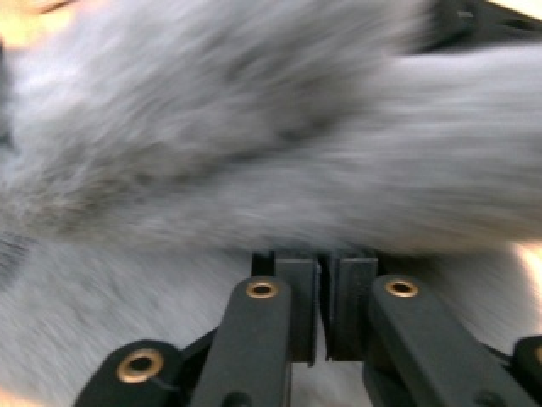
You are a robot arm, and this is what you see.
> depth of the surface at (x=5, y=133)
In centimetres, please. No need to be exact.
It's 10 cm away.
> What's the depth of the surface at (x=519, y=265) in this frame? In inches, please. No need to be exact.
5 in.
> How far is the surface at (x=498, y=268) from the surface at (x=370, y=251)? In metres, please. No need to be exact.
~0.07 m
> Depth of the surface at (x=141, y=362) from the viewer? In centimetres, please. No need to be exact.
It's roughly 6 cm from the lens.
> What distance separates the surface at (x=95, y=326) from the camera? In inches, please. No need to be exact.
Maybe 5 in.
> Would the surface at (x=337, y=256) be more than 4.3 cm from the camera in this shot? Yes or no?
Yes.
